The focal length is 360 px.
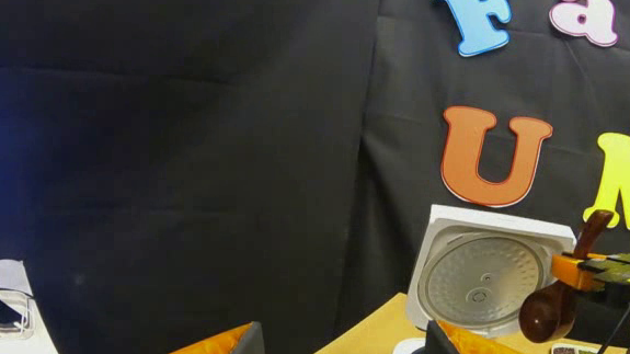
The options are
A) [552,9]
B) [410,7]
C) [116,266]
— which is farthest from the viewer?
[410,7]

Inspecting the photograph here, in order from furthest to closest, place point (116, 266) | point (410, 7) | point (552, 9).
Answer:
point (410, 7) → point (552, 9) → point (116, 266)

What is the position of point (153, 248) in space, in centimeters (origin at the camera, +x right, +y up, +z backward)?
(-36.2, -17.7, -70.7)

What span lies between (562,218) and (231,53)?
956mm

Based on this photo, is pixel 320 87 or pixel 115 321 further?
pixel 320 87

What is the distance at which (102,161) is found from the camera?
594 millimetres

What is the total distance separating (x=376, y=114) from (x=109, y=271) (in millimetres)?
854

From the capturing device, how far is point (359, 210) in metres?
1.056

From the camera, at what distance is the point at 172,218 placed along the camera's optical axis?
0.728 meters

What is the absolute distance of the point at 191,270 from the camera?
778 millimetres

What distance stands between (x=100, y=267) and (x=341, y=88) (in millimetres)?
814

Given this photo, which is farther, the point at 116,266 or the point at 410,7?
the point at 410,7

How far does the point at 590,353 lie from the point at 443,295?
50.7 centimetres

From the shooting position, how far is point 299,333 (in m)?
1.042

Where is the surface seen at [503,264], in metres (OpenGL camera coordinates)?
(0.256, -0.139, -0.417)

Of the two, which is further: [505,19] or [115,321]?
[505,19]

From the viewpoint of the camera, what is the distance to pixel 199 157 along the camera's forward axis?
2.449ft

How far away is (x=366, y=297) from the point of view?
105.8 cm

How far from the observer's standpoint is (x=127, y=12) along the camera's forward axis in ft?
1.728

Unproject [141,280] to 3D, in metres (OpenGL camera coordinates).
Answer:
(-0.398, -0.261, -0.694)

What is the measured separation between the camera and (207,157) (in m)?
0.758

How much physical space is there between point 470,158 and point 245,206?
617mm

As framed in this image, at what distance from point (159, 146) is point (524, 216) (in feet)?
3.002
